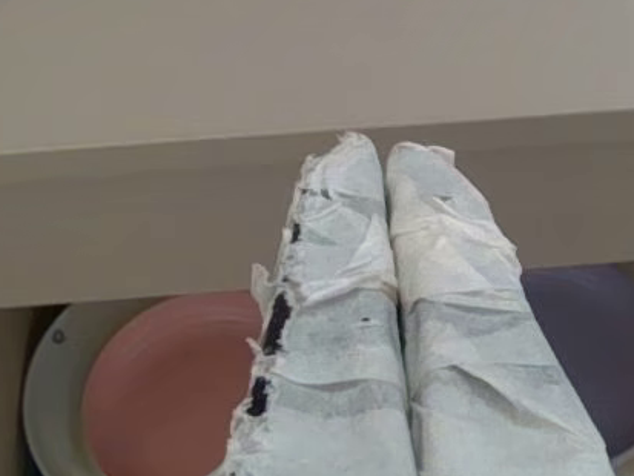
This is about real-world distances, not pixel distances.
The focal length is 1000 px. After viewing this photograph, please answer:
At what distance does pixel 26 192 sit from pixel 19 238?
2.5cm

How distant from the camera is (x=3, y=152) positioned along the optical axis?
13.17 inches

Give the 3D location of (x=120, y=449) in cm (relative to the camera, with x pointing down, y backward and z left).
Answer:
(14.9, -70.3, 13.9)

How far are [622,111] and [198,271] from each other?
168 millimetres

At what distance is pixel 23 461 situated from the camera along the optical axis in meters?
0.721

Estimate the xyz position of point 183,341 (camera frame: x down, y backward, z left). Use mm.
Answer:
(79, -764, 103)

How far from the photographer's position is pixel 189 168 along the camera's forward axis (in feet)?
1.134

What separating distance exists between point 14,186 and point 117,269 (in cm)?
5.6

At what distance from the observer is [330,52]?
0.362 m

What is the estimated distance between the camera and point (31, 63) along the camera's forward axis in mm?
362

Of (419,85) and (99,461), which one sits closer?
(419,85)

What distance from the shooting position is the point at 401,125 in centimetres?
33.8

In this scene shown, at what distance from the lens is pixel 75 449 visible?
703mm

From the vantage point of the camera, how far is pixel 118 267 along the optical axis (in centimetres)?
38.5

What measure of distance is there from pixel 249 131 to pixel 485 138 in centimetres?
8.2

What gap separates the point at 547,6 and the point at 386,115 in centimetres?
8.7

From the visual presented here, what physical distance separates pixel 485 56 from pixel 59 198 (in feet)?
0.528

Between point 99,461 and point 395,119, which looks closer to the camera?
point 395,119

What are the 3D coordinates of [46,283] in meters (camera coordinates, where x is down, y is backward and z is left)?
(0.018, -0.389, 0.106)

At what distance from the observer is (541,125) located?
34.4cm
